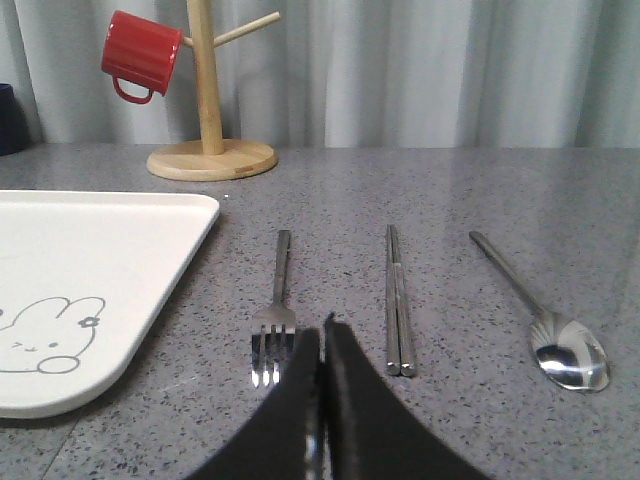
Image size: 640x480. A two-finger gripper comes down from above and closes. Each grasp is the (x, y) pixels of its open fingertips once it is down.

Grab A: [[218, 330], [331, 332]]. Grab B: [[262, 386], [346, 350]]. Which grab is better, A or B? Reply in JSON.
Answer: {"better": "A", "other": "misses"}

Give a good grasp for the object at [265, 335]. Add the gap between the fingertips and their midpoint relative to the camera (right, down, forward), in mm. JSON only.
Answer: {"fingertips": [[232, 337], [316, 335]], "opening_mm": 46, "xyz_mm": [-23, 60, 272]}

